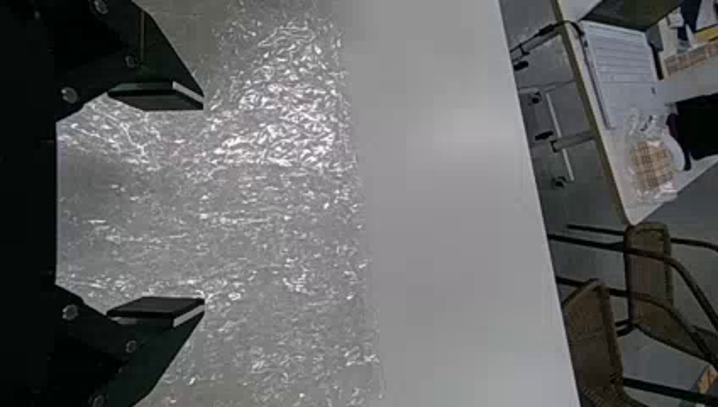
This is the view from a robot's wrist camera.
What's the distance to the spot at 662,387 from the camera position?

The depth is 151.2 cm.

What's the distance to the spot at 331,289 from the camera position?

The depth is 23.9 cm.

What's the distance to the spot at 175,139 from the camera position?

The depth is 19.9 cm.

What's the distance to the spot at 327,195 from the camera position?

The depth is 24.6 cm.

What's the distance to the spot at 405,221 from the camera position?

The depth is 29.6 cm.

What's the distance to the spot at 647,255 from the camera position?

The depth is 126.9 cm.

